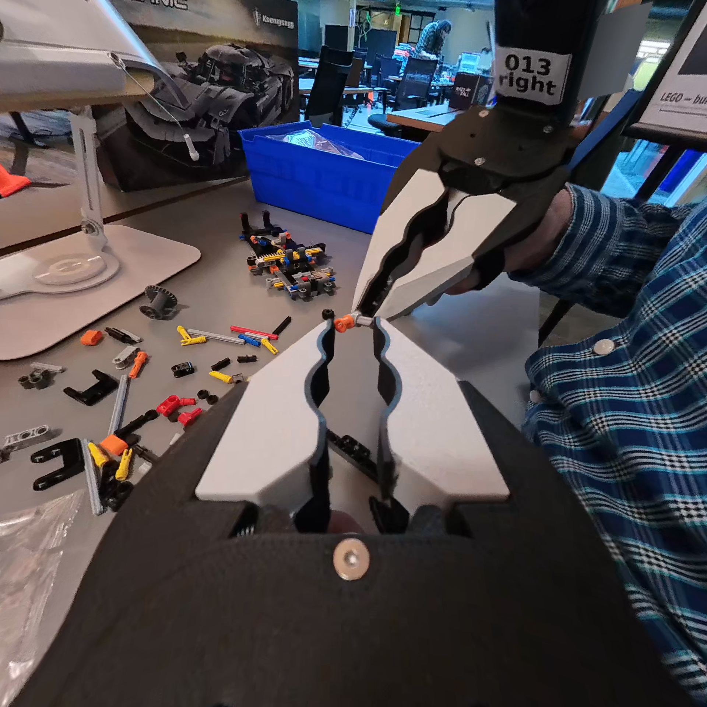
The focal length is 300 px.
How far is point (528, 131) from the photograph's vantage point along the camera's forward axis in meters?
0.171

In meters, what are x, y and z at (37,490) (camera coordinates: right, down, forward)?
(-0.185, 0.081, 0.174)

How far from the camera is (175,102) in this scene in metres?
0.484

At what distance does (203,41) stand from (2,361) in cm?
55.4

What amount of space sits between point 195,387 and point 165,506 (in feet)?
0.651

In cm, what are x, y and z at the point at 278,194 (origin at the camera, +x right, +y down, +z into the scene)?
(-12.7, -27.1, 50.5)

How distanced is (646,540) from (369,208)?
455mm

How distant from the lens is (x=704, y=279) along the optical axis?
0.147 m

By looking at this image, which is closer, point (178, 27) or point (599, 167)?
point (178, 27)

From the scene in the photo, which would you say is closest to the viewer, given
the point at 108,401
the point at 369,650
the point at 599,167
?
the point at 369,650

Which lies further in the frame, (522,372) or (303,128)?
(303,128)

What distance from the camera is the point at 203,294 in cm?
32.6

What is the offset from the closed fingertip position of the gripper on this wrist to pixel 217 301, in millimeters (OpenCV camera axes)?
(-147, -41, 169)

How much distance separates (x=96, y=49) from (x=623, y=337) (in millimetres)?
481

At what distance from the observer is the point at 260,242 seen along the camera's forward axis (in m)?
0.381

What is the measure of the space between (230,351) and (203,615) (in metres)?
0.248

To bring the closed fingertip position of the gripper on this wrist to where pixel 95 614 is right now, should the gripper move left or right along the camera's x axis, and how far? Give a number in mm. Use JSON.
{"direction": "left", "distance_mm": 41}

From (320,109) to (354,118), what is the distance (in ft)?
7.695

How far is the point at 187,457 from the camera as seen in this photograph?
70 mm

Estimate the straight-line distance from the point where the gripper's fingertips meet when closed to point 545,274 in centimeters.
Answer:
20.1

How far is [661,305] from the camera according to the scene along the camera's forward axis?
0.164m

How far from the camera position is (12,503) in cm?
17.0

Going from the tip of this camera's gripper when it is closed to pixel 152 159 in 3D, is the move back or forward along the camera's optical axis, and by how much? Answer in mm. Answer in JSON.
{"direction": "forward", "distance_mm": 354}

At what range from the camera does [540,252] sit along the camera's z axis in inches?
9.11

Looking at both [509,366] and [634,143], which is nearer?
[509,366]

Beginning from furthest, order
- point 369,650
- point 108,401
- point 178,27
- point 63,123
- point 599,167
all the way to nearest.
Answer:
point 63,123
point 599,167
point 178,27
point 108,401
point 369,650

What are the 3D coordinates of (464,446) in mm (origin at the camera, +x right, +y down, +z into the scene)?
(27, 23, 73)
